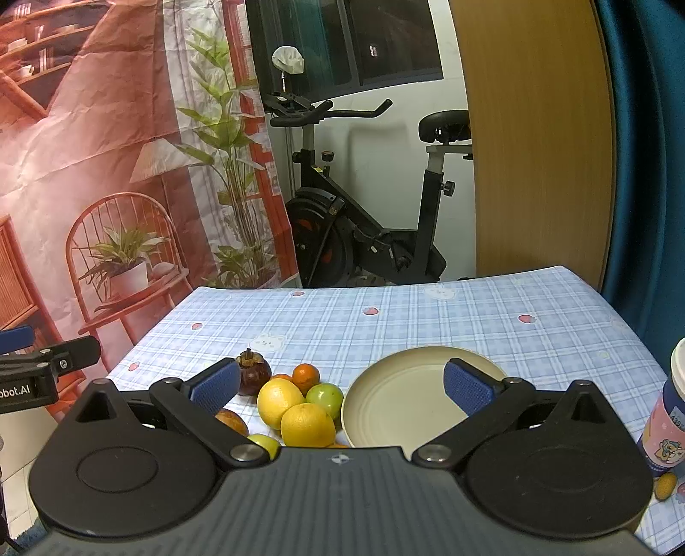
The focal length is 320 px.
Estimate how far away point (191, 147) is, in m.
0.99
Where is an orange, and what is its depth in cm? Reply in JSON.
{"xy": [307, 424], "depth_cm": 28.8}
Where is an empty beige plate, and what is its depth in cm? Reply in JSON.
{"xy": [397, 406], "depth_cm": 35.1}
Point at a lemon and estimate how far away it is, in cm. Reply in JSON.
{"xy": [279, 401], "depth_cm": 33.0}
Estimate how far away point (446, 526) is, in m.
0.04
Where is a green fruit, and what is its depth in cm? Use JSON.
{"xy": [326, 396], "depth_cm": 34.4}
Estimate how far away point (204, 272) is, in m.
1.13
